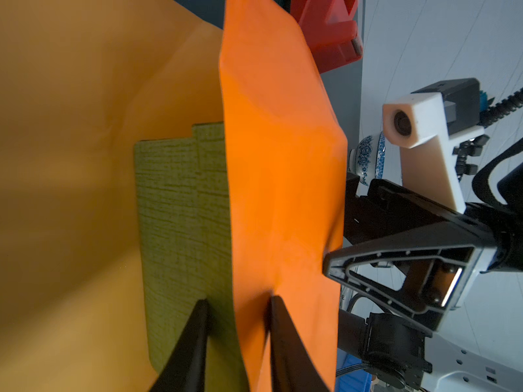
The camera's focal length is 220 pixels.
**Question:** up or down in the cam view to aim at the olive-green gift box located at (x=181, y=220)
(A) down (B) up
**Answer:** (B) up

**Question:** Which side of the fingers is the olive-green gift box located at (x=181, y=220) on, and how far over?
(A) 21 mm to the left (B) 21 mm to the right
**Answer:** (A) 21 mm to the left

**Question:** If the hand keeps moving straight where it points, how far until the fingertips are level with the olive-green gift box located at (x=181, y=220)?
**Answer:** 16 mm.

